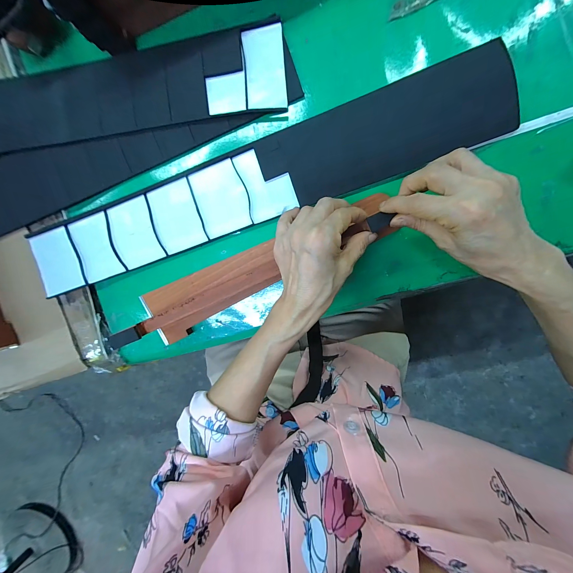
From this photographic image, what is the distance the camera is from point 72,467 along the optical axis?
1.298 m

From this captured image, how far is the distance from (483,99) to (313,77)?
0.194 meters

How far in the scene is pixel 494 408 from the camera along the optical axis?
0.984 m

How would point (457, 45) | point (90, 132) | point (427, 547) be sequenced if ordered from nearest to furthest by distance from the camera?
1. point (427, 547)
2. point (457, 45)
3. point (90, 132)

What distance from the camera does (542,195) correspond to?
0.288m

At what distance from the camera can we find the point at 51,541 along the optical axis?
4.214ft

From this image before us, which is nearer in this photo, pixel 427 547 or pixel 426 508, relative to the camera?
pixel 427 547

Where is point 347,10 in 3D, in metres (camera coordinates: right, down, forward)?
(0.072, -0.323, 0.288)

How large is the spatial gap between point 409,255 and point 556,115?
0.216m

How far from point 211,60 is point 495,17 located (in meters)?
0.323

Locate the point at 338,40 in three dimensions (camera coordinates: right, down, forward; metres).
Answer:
(0.062, -0.294, 0.293)

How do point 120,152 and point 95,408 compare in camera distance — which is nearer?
point 120,152

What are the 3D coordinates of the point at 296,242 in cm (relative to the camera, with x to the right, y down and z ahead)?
(0.8, -3.9, 21.8)

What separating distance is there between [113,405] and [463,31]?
5.509 ft

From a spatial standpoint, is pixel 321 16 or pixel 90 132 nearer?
pixel 321 16

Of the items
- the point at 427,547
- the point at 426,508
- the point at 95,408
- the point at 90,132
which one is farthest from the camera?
the point at 95,408

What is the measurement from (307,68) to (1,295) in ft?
1.818

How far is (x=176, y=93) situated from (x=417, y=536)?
465mm

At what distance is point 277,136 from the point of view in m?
0.303

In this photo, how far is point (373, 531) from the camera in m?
0.148

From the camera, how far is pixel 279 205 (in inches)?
12.43

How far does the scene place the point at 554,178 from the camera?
28.0 cm

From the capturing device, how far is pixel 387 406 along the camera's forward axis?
1.155 feet
